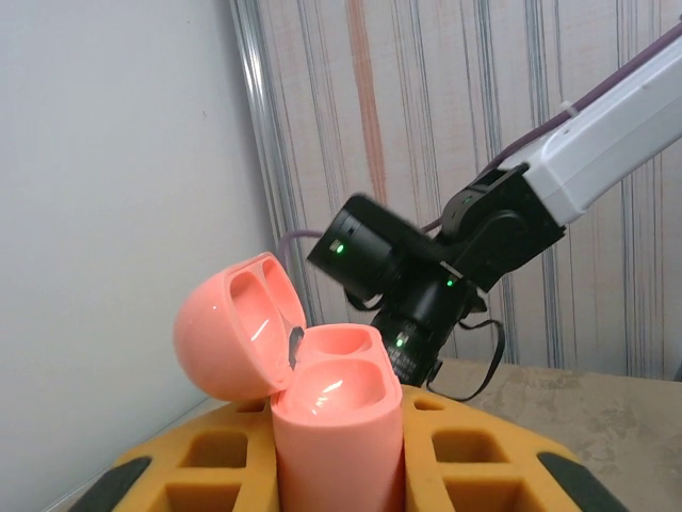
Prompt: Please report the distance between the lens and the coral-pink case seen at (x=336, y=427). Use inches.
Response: 2.2 inches

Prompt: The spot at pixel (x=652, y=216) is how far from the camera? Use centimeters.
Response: 61.3 centimeters

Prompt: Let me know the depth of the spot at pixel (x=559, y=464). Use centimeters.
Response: 5.9 centimeters

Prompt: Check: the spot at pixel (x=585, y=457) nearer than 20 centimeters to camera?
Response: No

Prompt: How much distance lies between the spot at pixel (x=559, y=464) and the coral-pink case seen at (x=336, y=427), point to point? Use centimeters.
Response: 3.3 centimeters

